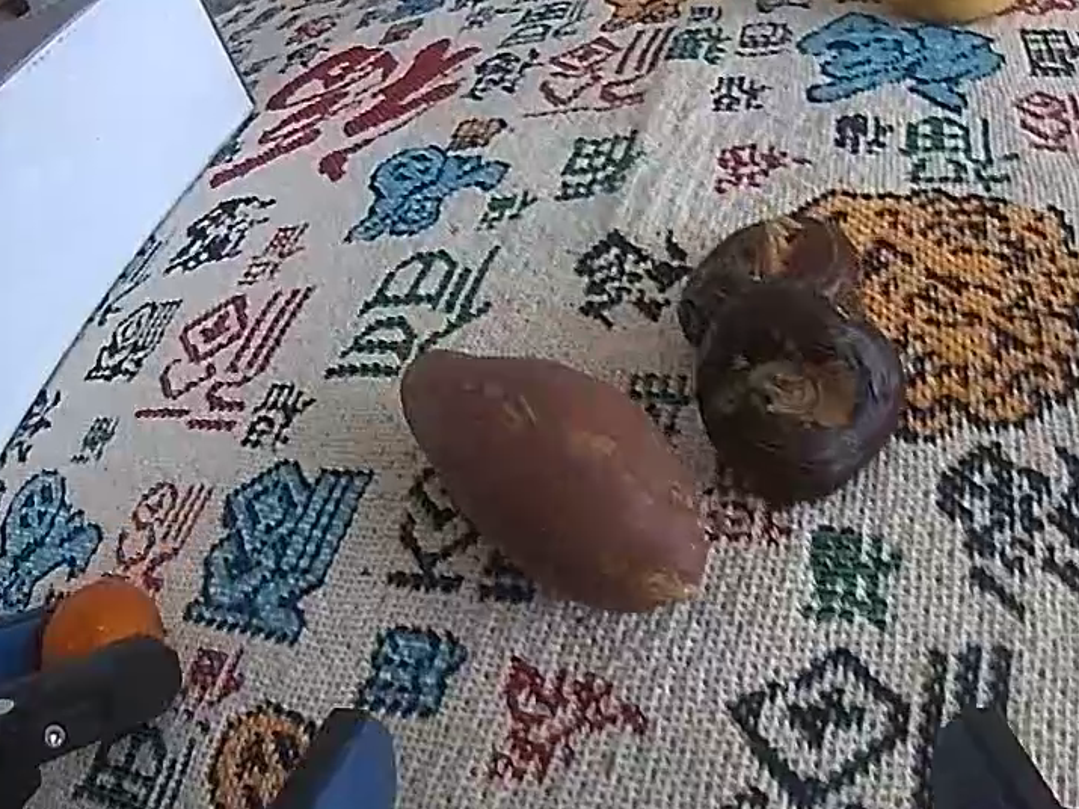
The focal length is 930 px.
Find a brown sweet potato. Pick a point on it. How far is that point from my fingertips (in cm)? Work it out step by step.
Where the fingertips would meet: pixel (665, 734), depth ≈ 12.9 cm
Brown sweet potato: pixel (548, 459), depth ≈ 16.4 cm
Ahead = object depth - fingertip depth = 16.4 - 12.9 = 3.5 cm
Right of the fingertips ≈ -2.0 cm
Down from the fingertips ≈ -4.0 cm
Straight-line distance = sqrt(ahead^2 + right^2 + down^2) = sqrt(3.5^2 + (-2.0)^2 + (-4.0)^2) = 5.7 cm
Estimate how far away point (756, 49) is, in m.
0.32
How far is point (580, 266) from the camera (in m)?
0.25
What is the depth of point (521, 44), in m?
0.37
